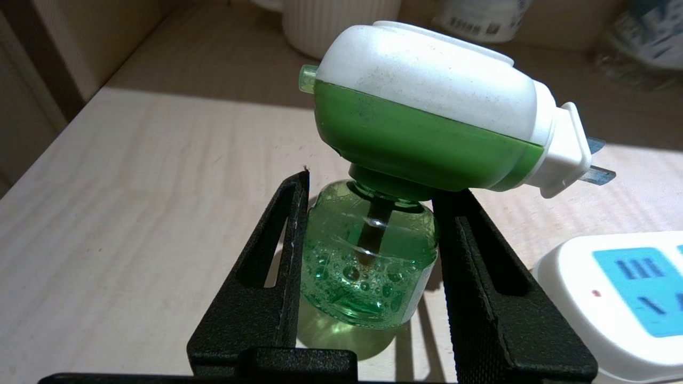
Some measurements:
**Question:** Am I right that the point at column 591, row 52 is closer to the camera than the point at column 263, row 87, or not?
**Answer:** no

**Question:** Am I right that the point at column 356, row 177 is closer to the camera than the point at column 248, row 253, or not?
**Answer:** no

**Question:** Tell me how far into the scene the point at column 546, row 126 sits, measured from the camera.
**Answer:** 9.3 cm

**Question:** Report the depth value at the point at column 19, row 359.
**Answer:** 10.9 cm

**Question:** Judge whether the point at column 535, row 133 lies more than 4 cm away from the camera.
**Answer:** yes

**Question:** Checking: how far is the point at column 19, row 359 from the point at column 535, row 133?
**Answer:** 16.9 cm

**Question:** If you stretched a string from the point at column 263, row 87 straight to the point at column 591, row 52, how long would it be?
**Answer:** 31.7 cm

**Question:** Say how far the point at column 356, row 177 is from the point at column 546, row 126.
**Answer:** 5.5 cm

